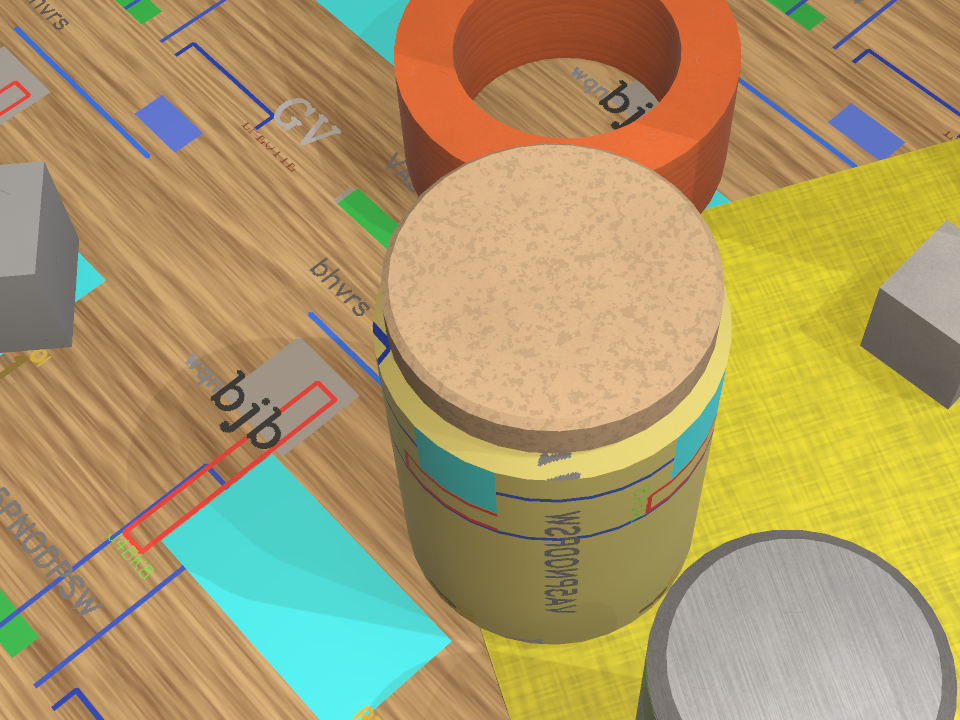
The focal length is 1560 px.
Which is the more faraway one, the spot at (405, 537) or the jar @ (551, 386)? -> Probably the spot at (405, 537).
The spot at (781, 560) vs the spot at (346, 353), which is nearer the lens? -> It looks like the spot at (781, 560) is nearer.
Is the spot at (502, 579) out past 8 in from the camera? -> yes
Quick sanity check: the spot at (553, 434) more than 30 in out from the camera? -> no
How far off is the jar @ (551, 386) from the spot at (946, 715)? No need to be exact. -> I'd say 4 in.
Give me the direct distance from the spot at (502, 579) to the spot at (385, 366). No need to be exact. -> Around 3 in, point to point.
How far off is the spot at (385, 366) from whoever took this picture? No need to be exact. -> 15 in, roughly.
